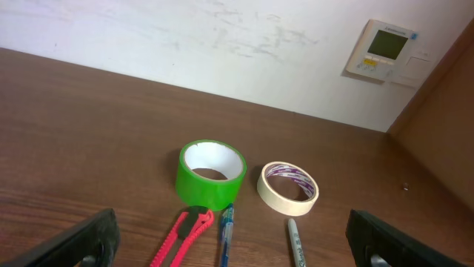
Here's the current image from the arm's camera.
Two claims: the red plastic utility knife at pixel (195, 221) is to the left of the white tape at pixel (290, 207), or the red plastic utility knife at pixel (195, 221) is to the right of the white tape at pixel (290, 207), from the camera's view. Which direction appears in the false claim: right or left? Right.
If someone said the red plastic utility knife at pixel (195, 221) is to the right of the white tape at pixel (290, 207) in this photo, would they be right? No.
